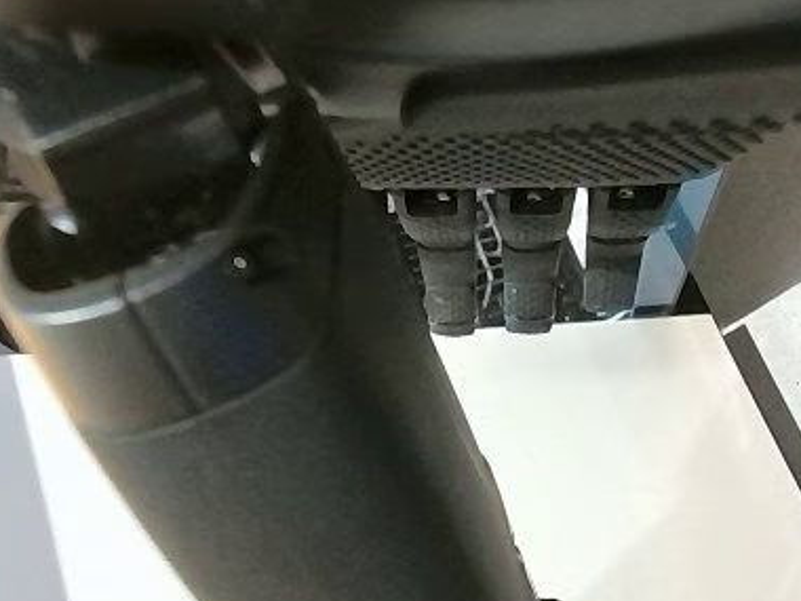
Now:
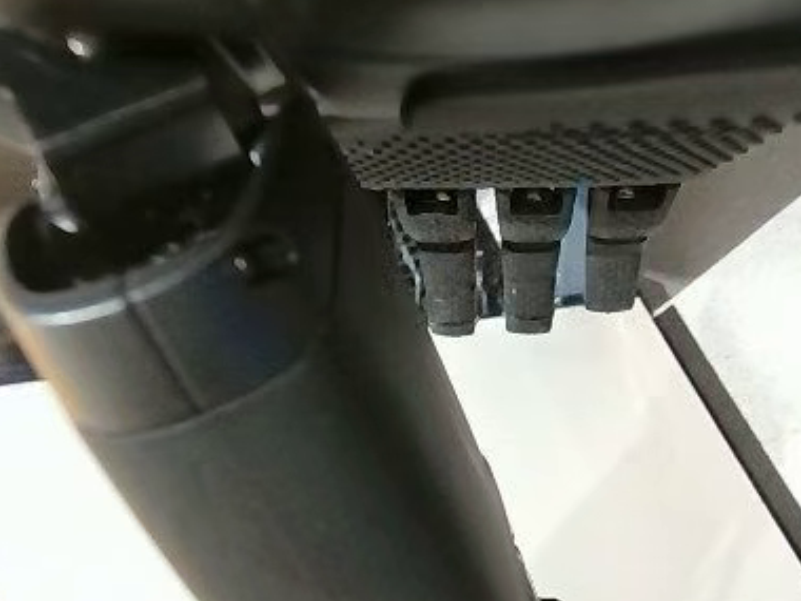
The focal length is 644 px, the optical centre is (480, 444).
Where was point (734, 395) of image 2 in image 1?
[800, 423]
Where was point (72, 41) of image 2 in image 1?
on the gripper
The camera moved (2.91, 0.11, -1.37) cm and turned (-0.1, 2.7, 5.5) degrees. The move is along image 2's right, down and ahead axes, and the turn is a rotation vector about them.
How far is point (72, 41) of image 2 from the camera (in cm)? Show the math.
Match in image 1: it moves with the camera, so can't triangulate
Estimated depth ≈ 4.8 cm
